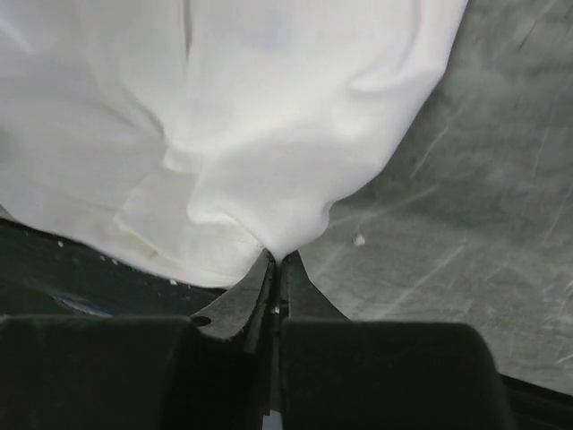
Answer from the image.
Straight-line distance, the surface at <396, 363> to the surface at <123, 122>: 23 cm.
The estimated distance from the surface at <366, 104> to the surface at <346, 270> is 11 cm.
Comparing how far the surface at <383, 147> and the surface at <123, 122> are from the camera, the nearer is the surface at <383, 147>.
